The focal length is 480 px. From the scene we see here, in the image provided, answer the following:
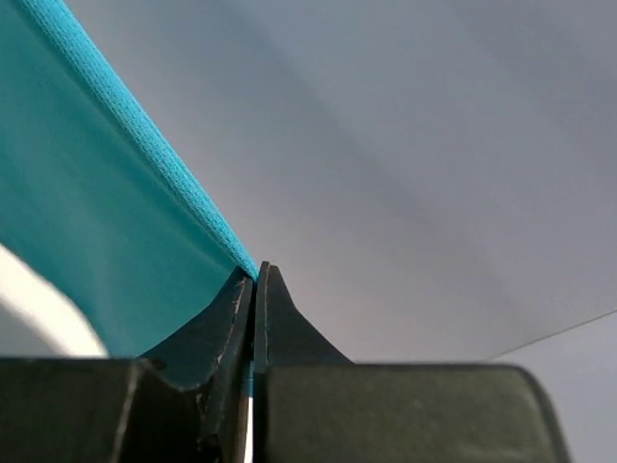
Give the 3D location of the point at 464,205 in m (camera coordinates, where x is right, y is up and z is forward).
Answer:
(0.154, 0.026, 0.486)

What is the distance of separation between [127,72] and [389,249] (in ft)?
1.285

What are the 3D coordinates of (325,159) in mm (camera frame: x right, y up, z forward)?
(18, 79, 531)

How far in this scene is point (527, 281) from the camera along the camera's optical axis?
0.493m

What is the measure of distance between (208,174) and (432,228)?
28.7 centimetres

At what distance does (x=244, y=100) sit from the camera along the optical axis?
54.0 cm

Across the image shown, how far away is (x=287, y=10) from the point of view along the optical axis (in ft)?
1.551

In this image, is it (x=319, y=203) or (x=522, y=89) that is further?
(x=319, y=203)

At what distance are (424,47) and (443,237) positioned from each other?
0.625 ft

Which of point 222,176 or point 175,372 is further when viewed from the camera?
point 222,176

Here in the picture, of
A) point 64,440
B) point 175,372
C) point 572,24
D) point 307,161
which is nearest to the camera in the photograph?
point 64,440

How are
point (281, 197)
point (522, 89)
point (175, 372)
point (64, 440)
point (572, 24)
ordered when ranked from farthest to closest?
point (281, 197), point (522, 89), point (572, 24), point (175, 372), point (64, 440)

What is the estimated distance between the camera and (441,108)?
45.6 centimetres

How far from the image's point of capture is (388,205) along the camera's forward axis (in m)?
0.523

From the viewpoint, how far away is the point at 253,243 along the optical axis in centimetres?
63.5

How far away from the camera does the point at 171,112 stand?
0.593 meters

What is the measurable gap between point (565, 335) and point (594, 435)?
0.415 ft

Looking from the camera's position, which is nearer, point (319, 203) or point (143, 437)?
point (143, 437)

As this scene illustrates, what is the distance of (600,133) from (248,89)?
0.340 meters

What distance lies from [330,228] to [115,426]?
0.540 meters

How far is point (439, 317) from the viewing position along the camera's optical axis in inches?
21.99

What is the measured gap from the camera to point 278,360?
7.8 centimetres

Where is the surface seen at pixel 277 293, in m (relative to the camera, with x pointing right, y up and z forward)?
(-0.008, -0.015, 0.117)
